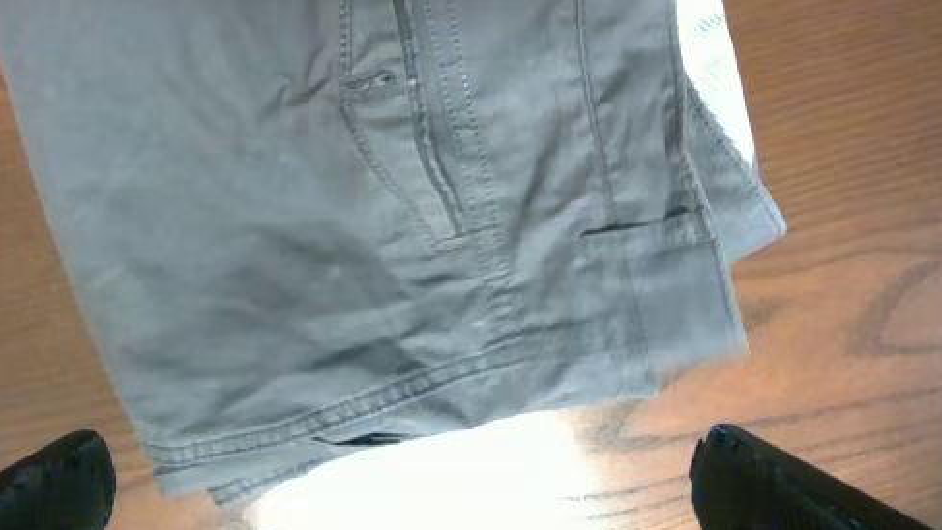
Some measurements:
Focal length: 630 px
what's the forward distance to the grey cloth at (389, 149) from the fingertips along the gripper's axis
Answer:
around 19 cm
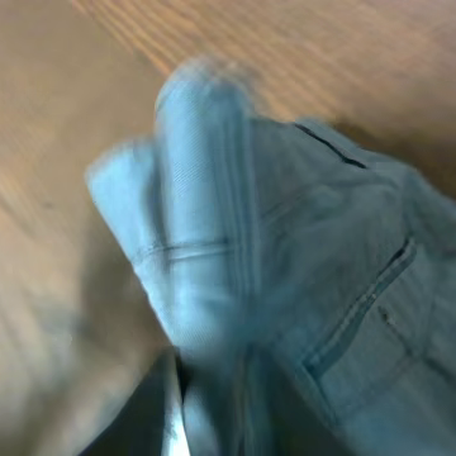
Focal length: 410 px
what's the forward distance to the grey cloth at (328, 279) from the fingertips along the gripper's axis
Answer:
around 13 cm
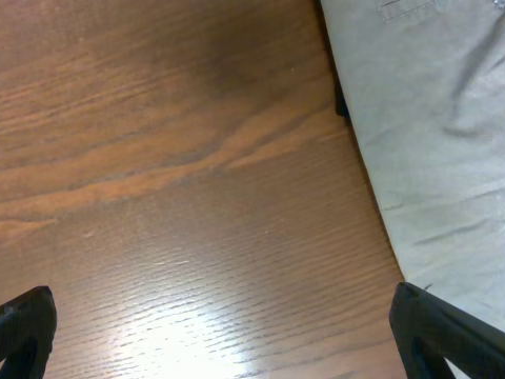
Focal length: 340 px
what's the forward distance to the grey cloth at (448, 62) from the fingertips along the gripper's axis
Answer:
around 17 cm
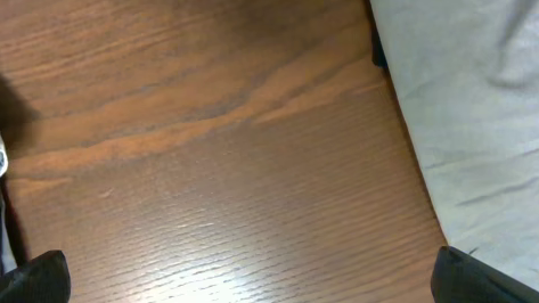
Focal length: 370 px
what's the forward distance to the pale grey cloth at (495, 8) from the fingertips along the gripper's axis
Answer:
around 17 cm
